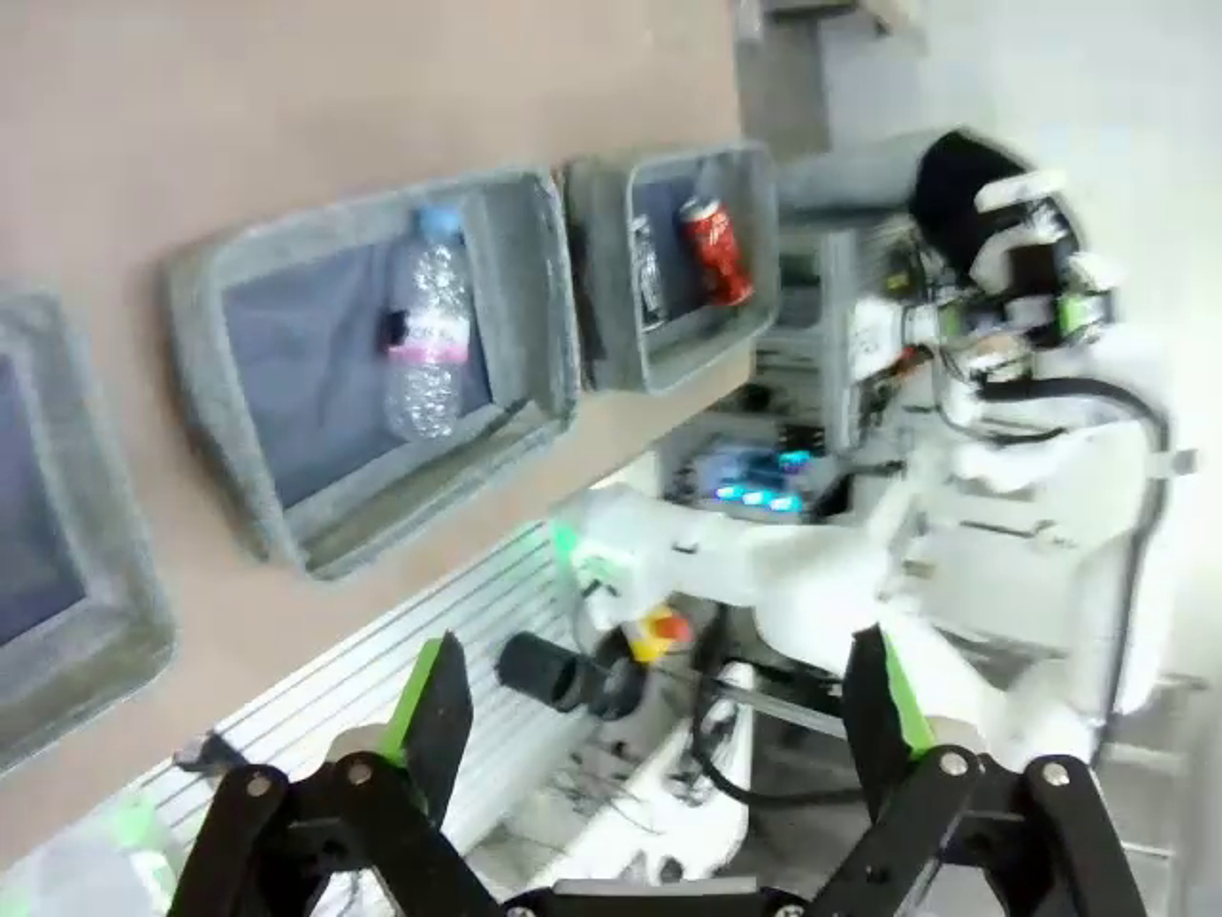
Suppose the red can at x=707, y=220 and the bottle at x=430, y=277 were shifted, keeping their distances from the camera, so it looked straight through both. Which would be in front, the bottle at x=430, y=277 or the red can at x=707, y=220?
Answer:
the bottle
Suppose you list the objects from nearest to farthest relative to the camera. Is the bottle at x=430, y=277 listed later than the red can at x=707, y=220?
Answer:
no
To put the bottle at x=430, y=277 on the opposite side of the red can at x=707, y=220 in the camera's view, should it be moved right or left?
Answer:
right
